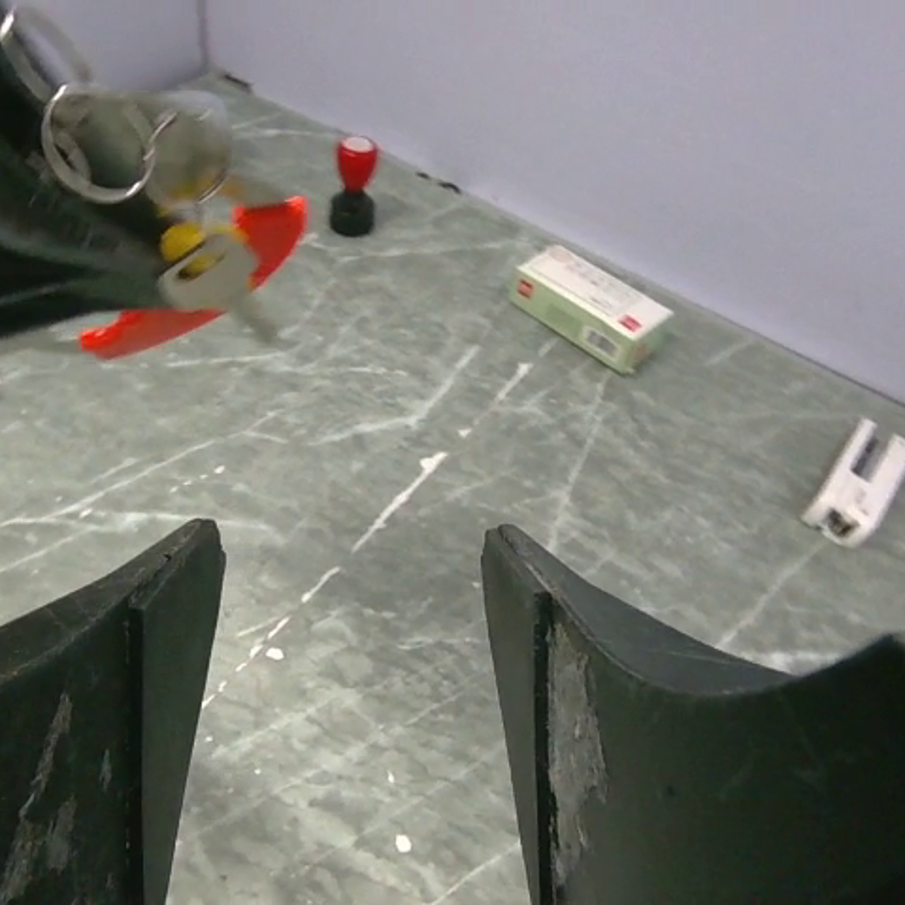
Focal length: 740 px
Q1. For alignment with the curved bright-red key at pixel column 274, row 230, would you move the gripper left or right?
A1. Looks like left.

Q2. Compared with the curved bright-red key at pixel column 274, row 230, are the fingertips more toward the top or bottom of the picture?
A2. The fingertips are nearer the bottom of the picture than the curved bright-red key at pixel column 274, row 230.

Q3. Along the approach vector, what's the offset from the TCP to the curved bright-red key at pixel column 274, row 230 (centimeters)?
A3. The curved bright-red key at pixel column 274, row 230: 9.4 cm.

